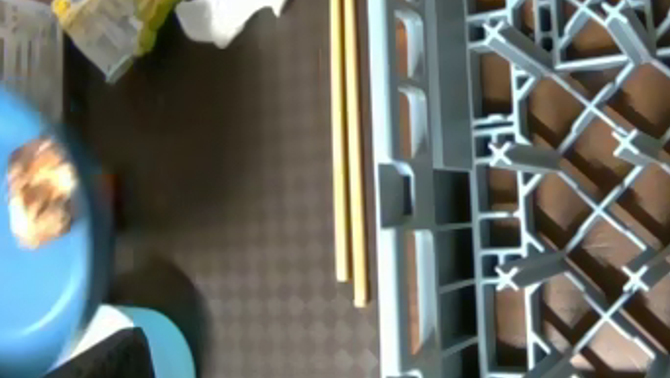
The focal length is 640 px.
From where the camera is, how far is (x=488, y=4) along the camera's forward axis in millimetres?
358

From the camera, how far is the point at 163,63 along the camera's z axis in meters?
0.52

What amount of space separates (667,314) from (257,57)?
0.32m

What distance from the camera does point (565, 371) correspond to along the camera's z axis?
1.016 ft

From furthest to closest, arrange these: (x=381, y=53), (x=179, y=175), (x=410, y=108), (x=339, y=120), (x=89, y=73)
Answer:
(x=89, y=73)
(x=179, y=175)
(x=339, y=120)
(x=410, y=108)
(x=381, y=53)

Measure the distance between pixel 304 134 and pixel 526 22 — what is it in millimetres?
168

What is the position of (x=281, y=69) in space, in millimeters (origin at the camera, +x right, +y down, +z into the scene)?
(-36, -84, 450)

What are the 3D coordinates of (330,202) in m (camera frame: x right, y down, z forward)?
(-0.001, 0.008, 0.424)

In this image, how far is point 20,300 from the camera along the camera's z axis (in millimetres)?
459

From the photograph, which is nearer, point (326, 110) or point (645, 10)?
point (645, 10)

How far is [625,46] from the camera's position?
286 mm

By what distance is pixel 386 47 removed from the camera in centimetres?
29.3

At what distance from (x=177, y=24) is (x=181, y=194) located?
13.1cm

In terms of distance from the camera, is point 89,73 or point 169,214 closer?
point 169,214

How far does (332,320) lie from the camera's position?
421 millimetres

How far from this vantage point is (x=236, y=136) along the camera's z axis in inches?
18.56

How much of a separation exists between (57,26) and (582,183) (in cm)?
47.0

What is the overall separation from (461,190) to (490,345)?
0.09m

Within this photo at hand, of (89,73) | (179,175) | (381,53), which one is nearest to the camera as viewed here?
(381,53)

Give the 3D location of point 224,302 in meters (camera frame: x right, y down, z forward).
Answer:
(-0.075, 0.079, 0.474)

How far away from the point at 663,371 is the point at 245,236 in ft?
0.94

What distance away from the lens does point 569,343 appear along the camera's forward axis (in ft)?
1.09

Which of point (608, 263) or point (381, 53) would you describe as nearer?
point (381, 53)
